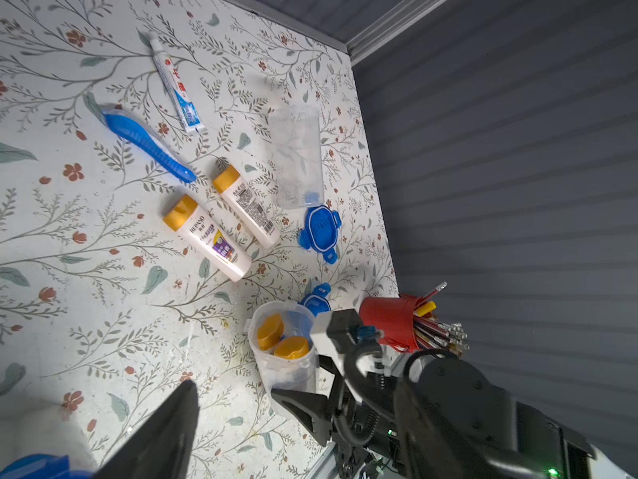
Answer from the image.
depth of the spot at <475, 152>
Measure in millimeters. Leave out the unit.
607
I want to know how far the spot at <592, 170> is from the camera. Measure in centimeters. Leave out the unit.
51.0
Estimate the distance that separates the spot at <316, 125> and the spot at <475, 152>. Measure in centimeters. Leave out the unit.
38.8
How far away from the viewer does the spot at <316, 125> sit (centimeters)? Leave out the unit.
41.0
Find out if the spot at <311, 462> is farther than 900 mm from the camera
No
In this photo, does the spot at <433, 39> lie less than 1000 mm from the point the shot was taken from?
Yes
